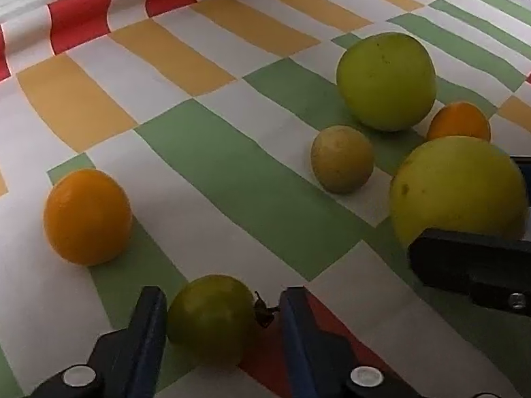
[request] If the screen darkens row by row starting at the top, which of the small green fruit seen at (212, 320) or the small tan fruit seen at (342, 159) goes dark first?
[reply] the small tan fruit
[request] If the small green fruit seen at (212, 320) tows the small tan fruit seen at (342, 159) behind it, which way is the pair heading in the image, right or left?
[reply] left
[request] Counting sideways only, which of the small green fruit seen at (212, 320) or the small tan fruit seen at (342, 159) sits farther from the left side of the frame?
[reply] the small tan fruit
